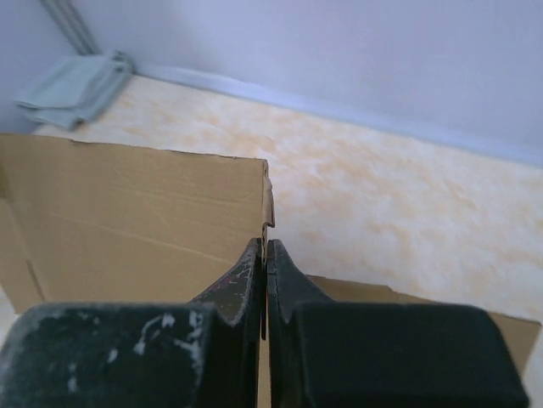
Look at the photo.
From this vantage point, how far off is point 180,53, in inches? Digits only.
24.6
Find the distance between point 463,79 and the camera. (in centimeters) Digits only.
40.1
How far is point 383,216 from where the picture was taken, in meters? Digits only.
0.409
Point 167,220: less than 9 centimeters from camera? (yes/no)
No.
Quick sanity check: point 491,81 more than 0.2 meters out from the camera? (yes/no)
Yes.
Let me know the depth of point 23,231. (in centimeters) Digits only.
25.4
